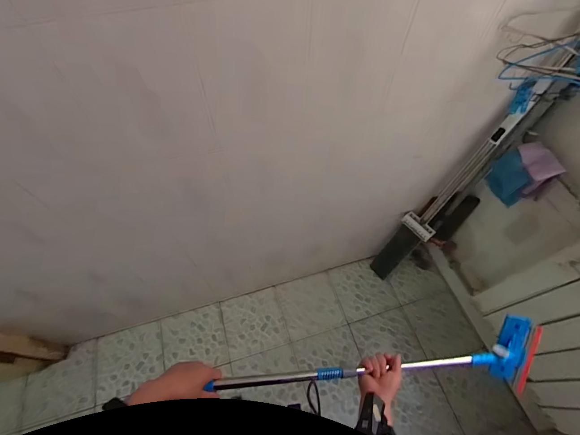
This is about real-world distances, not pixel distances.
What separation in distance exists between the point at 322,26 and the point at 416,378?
1589 millimetres

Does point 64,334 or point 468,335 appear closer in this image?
point 64,334

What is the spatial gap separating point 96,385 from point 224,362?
2.030ft

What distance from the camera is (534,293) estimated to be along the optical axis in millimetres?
1024

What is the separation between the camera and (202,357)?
1468 mm

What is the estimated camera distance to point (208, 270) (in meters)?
1.14

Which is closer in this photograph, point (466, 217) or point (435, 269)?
point (466, 217)

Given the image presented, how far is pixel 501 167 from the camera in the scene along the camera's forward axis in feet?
3.12

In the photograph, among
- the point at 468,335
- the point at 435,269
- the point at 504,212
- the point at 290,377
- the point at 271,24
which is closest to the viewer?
the point at 271,24

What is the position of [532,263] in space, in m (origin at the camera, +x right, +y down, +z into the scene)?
(0.839, 0.159, 1.036)

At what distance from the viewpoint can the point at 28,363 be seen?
1390 mm

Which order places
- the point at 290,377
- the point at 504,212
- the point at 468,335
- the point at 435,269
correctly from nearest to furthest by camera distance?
the point at 290,377, the point at 504,212, the point at 468,335, the point at 435,269

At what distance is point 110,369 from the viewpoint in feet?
4.80

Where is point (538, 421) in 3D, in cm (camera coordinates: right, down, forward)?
(98.8, 81.3, 119.2)

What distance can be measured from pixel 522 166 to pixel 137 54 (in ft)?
3.41

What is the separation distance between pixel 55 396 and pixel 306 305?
1258 mm

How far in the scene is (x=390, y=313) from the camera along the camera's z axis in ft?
5.23

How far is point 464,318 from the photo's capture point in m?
1.48

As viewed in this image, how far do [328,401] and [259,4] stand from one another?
4.847ft

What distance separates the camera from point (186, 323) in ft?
5.00

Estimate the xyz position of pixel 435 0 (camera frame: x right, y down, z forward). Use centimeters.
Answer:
(30.9, -46.2, 63.8)

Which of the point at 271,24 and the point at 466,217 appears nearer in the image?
the point at 271,24

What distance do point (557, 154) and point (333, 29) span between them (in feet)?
2.63
